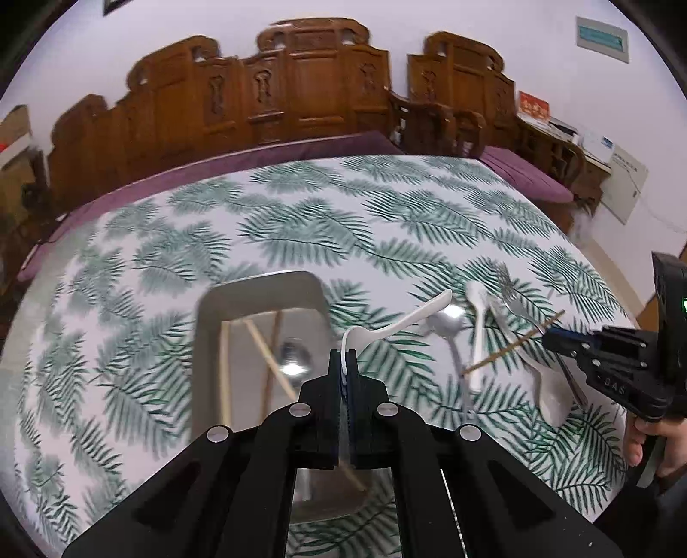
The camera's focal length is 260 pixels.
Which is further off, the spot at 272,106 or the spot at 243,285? the spot at 272,106
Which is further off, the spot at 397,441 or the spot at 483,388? the spot at 483,388
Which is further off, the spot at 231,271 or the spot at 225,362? the spot at 231,271
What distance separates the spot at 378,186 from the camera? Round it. 0.49 metres
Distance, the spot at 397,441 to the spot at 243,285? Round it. 0.22 metres
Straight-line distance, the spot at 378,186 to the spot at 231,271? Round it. 0.32 metres
